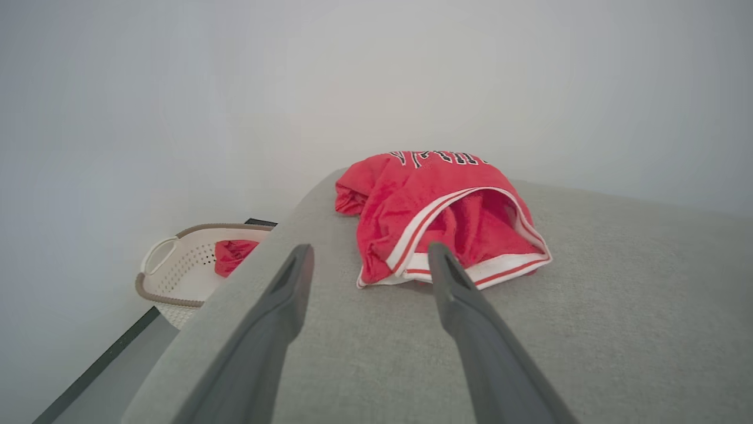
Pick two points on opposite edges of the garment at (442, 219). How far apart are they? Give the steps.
Actual span ≈ 16.6 cm
Edge pixels: (359, 219), (532, 219)
Apparent span = 532 - 359 = 173 px
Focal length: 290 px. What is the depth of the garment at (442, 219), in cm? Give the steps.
Distance = focal length × actual span / apparent span = 290 × 16.6 / 173 = 27.8 cm
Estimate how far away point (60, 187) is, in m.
0.49
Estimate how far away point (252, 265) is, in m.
0.31
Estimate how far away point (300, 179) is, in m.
0.83
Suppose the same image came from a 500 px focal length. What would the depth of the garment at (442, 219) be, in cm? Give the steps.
Distance = focal length × actual span / apparent span = 500 × 16.6 / 173 = 48.0 cm
